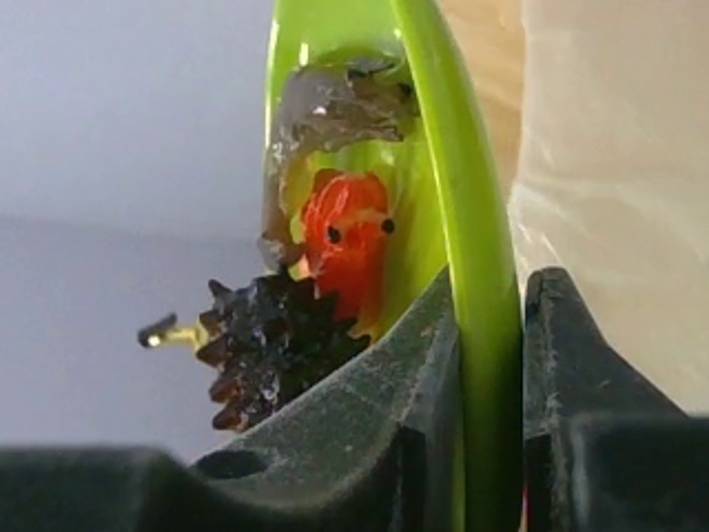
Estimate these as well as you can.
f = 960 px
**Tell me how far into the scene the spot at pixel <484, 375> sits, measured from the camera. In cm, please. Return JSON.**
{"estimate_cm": 11.3}

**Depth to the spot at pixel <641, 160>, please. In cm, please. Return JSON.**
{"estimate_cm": 32.1}

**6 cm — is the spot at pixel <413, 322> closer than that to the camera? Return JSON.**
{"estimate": false}

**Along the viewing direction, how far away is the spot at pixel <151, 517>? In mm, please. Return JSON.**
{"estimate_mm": 42}

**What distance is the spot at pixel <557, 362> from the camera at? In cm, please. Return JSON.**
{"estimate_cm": 9.9}

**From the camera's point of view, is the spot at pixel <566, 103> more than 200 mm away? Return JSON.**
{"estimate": true}

